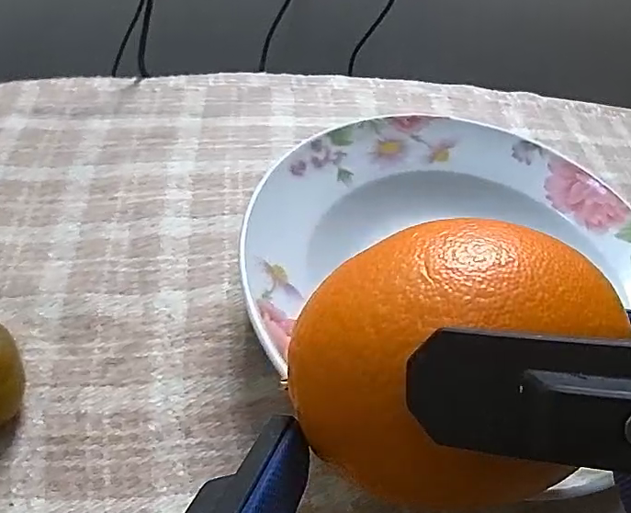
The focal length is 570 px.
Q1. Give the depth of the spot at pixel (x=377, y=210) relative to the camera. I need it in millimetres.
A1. 236mm

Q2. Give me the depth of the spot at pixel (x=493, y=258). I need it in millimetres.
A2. 103mm

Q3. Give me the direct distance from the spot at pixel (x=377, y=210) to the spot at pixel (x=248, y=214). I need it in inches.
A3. 2.5in

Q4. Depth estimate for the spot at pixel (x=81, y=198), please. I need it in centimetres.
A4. 24.1cm

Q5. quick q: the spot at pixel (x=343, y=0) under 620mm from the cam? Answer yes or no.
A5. yes

